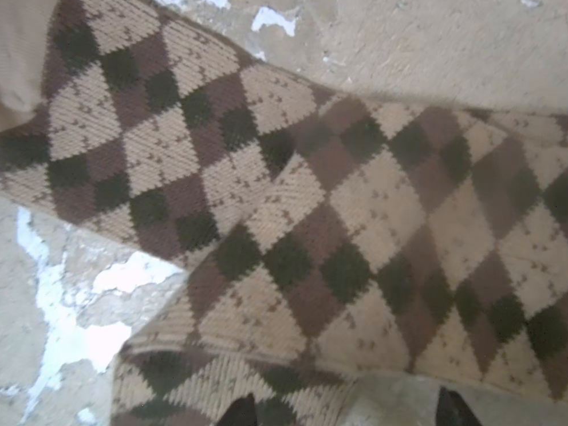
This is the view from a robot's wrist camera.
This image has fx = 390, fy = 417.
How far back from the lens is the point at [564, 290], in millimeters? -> Depth: 105 millimeters.
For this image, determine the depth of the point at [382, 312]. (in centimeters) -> The point at [382, 312] sits about 9.9 centimeters away.
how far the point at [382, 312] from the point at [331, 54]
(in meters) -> About 0.087 meters.
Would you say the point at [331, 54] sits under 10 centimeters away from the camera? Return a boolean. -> False
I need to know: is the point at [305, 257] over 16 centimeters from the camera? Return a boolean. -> False
